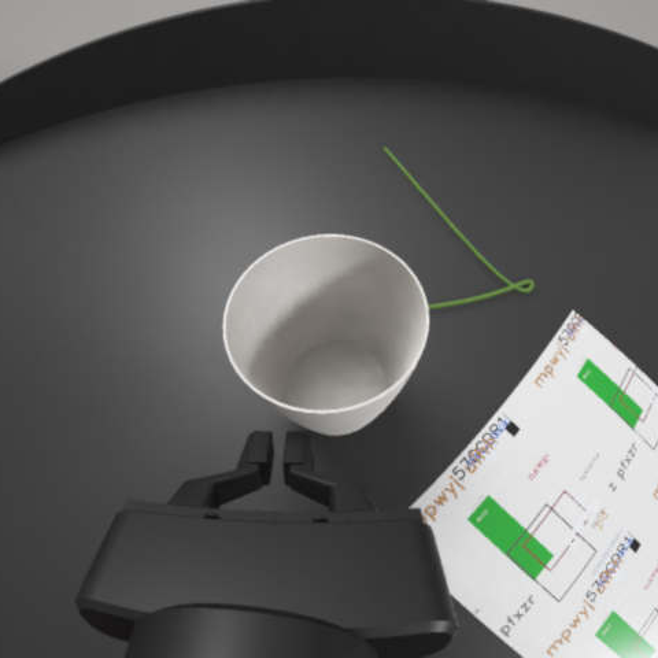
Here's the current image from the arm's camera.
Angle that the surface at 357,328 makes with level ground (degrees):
79
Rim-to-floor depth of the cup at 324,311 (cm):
8.6
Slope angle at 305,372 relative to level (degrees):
0
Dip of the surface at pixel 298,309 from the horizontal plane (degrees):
81
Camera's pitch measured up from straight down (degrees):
29
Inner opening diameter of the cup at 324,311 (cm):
8.7
